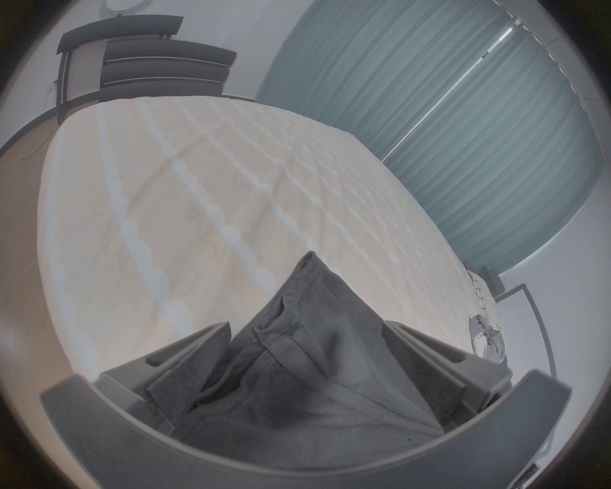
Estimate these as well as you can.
In camera coordinates, pixel (x=280, y=306) has a depth of 0.134m.
The camera sees pixel (x=155, y=298) at a depth of 0.090m.
Seen from the camera, pixel (x=409, y=152) lies at a depth of 1.144m.
Pixel (x=442, y=253) is at a depth of 0.655m.
